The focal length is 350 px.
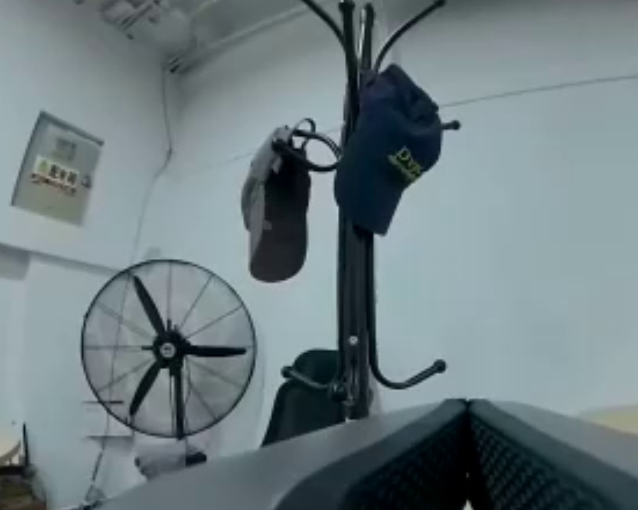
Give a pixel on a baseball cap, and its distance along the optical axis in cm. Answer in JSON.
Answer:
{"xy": [390, 151], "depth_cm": 45.5}

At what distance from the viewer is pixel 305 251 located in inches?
26.59

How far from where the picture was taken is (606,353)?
909 mm

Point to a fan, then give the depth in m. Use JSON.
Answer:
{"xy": [172, 344], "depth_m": 1.562}

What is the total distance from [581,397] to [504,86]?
1.347 metres

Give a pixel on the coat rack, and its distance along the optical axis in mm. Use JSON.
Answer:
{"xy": [356, 300], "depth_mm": 489}

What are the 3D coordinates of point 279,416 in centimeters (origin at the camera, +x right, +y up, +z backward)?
(-18.8, -65.7, -145.3)

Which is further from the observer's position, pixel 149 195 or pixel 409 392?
pixel 149 195

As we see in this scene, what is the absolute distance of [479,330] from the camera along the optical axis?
1.194 m

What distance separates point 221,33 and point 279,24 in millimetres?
459

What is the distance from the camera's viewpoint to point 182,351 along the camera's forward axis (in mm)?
1581

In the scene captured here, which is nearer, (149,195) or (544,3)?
(544,3)

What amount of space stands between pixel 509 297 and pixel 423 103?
37.47 inches

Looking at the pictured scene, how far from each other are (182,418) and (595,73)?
2.394m

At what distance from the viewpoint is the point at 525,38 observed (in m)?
1.265

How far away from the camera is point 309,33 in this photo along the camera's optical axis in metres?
1.985

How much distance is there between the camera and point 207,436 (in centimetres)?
179.2

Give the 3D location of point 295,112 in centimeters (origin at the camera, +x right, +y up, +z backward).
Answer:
(-15.6, 77.0, -190.3)

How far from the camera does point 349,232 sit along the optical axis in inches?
19.98

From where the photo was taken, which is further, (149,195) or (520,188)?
(149,195)
